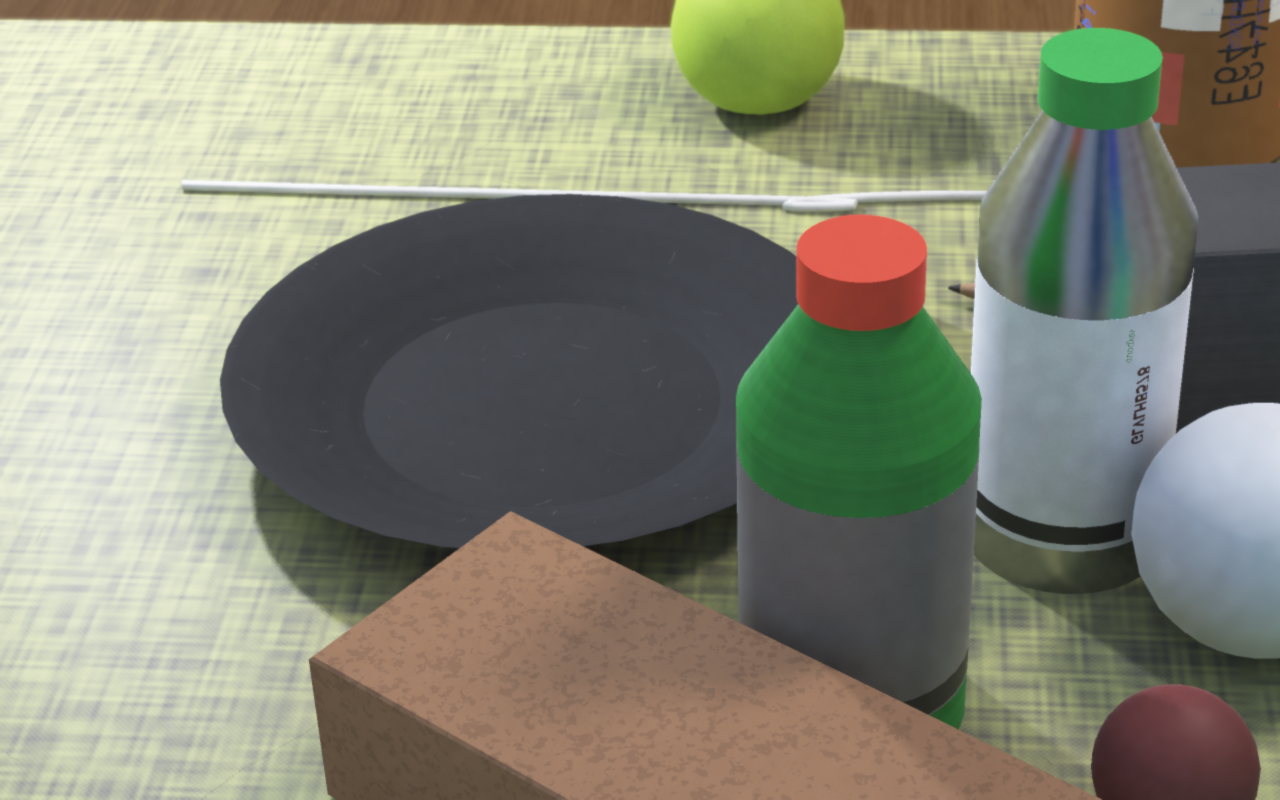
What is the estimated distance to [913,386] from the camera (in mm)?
580

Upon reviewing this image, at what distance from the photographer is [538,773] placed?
0.572 metres

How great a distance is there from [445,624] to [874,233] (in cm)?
14.2

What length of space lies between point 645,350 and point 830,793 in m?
0.252

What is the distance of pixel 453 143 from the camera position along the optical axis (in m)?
0.911

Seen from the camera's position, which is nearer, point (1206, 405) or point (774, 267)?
point (1206, 405)

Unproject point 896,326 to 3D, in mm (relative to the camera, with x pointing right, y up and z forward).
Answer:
(59, 17, 579)

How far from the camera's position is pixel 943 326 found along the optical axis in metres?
0.802

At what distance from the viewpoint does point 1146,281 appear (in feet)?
2.083

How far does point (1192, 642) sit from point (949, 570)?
3.96 inches

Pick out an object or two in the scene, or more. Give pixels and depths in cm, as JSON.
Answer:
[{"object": "plate", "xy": [511, 368], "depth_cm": 78.3}]

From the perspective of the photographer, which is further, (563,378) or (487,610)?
(563,378)

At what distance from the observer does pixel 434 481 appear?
73.6 cm

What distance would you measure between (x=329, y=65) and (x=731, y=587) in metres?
0.354

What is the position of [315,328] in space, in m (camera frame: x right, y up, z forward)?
(-0.102, 0.022, 0.788)

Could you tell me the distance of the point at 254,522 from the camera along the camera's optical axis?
729 millimetres

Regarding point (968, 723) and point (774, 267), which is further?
point (774, 267)

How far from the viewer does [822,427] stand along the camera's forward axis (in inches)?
22.85
